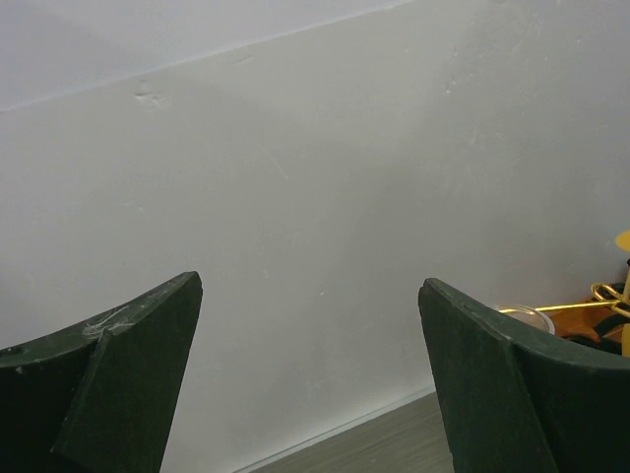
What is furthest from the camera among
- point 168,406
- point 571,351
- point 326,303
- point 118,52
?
point 326,303

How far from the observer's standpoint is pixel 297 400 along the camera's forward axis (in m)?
0.614

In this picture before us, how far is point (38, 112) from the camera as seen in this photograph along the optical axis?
432 millimetres

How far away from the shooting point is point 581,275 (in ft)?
2.222

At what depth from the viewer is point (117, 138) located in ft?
1.500

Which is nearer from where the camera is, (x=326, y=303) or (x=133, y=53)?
(x=133, y=53)

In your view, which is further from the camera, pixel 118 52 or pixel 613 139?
pixel 613 139

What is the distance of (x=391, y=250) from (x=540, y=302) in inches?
12.28

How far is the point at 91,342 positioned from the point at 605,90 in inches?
29.48

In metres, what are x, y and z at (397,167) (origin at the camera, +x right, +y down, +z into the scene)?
(0.117, -0.101, 0.547)

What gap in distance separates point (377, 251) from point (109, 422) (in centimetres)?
51.1

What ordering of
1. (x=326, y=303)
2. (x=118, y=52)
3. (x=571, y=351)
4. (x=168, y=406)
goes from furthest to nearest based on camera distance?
(x=326, y=303), (x=118, y=52), (x=168, y=406), (x=571, y=351)

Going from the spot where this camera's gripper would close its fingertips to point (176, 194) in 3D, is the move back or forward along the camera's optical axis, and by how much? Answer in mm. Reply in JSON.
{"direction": "forward", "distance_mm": 340}

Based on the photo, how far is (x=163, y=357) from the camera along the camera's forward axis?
0.114m

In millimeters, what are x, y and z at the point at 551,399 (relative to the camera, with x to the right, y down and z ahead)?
(42, 29, 68)

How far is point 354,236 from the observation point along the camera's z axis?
0.561m

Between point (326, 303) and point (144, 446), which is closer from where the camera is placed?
point (144, 446)

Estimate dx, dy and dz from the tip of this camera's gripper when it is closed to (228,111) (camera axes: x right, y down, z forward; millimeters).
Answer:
(-105, -174, 329)

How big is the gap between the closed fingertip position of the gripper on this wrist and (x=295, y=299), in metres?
0.424

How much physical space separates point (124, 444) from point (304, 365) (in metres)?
0.531

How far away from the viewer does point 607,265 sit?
2.247ft

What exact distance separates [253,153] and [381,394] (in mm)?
446

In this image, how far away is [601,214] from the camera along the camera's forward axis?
0.651 metres

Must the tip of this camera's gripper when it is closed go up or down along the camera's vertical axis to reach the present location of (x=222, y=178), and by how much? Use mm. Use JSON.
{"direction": "up", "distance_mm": 93}

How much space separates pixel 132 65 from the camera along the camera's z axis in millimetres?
443

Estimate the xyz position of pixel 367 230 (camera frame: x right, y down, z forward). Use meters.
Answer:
(0.077, -0.012, 0.563)

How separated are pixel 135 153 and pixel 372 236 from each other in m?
0.335
